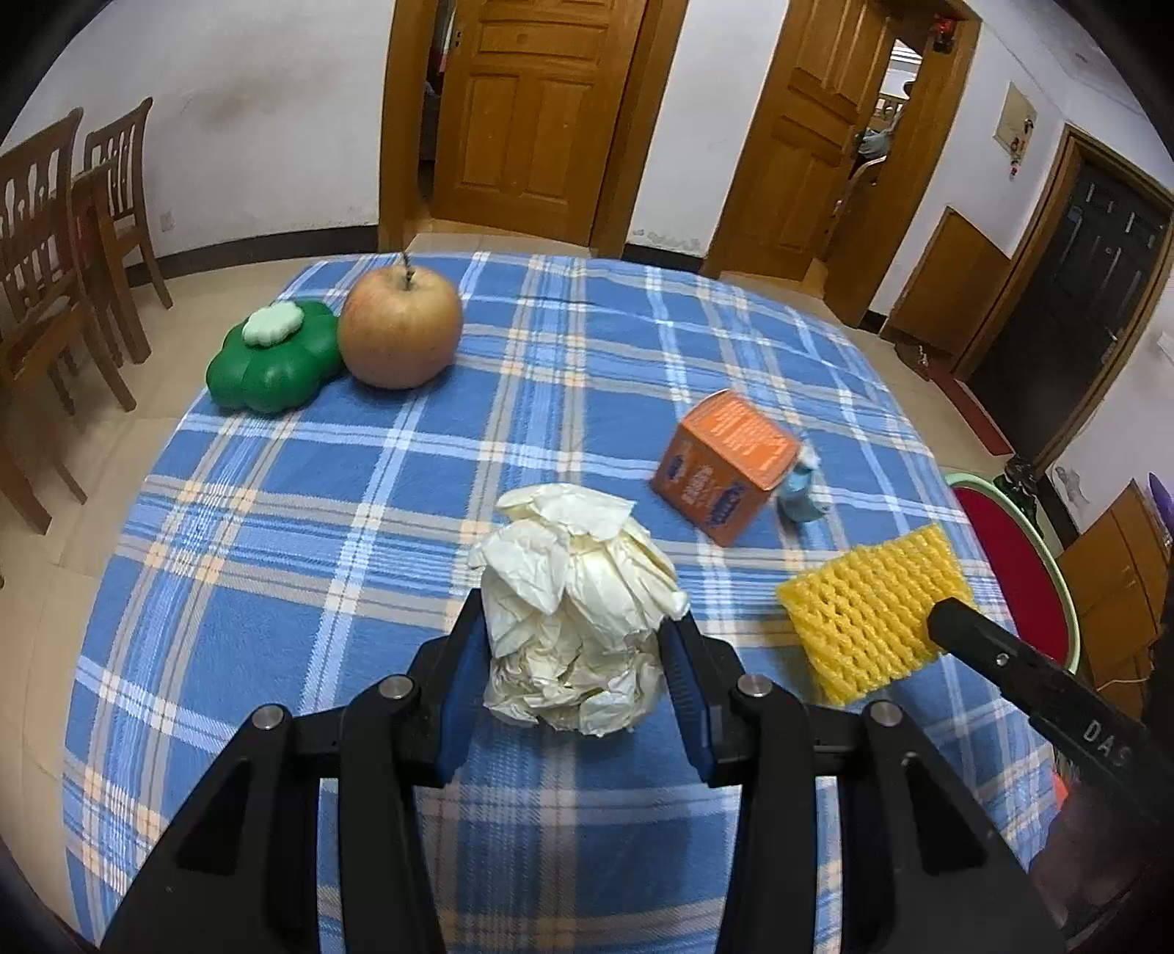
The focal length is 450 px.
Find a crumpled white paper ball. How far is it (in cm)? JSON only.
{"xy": [577, 606], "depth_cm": 9.1}
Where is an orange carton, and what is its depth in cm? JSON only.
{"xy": [723, 478], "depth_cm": 18.1}
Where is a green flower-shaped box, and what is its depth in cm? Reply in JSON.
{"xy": [276, 364], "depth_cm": 19.2}
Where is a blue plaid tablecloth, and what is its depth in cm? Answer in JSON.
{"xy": [294, 529], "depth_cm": 16.4}
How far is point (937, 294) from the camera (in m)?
1.732
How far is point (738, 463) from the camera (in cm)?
17.5
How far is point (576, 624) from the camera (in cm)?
9.4
